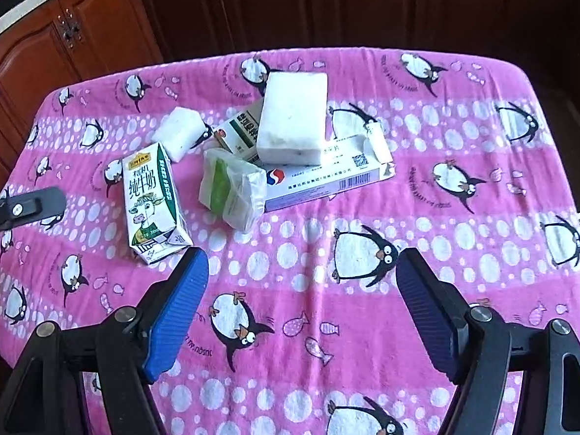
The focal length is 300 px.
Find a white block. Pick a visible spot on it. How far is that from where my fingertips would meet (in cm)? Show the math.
Where the fingertips would meet: at (300, 258), depth ≈ 12.9 cm
White block: at (290, 137), depth ≈ 25.6 cm
Forward = object depth - fingertip depth = 25.6 - 12.9 = 12.7 cm
Right of the fingertips ≈ -0.7 cm
Down from the fingertips ≈ -6.8 cm
Total distance = √(forward² + right² + down²) = √(12.7² + (-0.7)² + (-6.8)²) = 14.4 cm
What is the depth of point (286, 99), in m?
0.274
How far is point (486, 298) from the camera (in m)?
0.186
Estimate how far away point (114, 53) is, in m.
1.000
